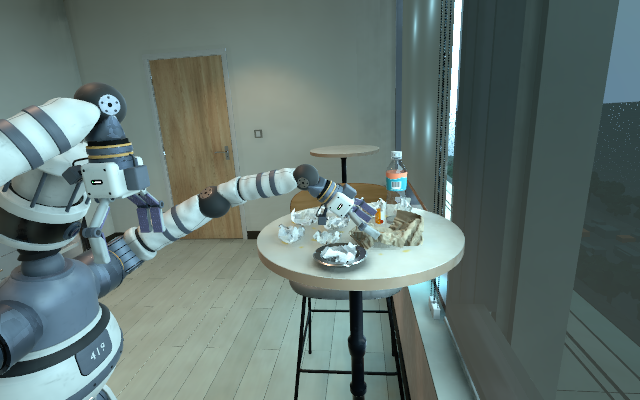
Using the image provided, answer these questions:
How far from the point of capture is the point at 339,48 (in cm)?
329.9

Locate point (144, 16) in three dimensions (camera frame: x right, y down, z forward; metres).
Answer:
(-1.761, -1.841, 3.418)

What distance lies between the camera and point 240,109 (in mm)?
3562

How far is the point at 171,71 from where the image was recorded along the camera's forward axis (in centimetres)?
353.7

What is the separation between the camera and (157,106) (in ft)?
11.984

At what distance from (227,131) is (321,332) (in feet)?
7.712

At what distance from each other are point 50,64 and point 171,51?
44.50 inches

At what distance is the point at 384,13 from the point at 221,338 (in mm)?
3075

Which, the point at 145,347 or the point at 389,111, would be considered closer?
the point at 145,347

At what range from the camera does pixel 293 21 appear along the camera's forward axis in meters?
3.280

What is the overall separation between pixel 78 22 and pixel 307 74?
2.432m

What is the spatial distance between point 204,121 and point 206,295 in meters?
1.859

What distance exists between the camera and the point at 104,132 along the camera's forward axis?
1.647 ft

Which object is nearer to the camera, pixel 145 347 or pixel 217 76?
pixel 145 347

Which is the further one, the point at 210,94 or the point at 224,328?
the point at 210,94

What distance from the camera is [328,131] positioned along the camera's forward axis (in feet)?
11.559

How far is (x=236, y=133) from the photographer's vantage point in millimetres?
3635

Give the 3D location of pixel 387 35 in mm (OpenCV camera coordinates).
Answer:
(639, -1556, 3223)

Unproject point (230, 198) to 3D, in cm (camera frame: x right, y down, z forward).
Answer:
(-24.0, -0.4, 91.2)

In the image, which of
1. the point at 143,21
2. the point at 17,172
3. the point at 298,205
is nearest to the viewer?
the point at 17,172

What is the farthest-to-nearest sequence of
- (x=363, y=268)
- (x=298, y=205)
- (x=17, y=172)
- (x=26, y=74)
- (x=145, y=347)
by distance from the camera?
1. (x=26, y=74)
2. (x=145, y=347)
3. (x=298, y=205)
4. (x=363, y=268)
5. (x=17, y=172)

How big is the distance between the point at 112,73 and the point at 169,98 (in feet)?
2.151

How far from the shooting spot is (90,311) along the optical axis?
74.7 cm
